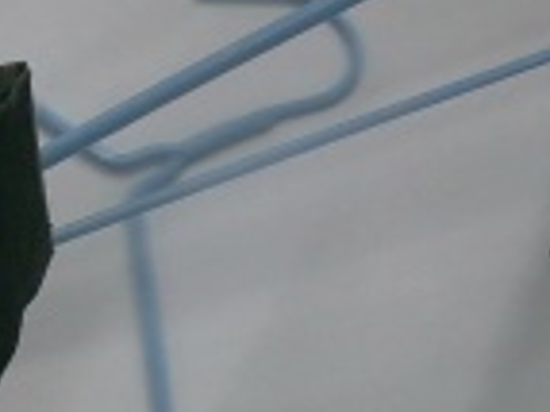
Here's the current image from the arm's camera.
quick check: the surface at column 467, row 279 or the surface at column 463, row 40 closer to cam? The surface at column 467, row 279 is nearer the lens.
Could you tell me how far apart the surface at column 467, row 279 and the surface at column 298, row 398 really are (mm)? approx 67 millimetres
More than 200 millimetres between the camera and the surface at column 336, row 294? yes
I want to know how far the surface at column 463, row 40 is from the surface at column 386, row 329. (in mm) Approximately 118 millimetres.
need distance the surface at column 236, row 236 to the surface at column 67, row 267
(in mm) Looks like 50 millimetres.
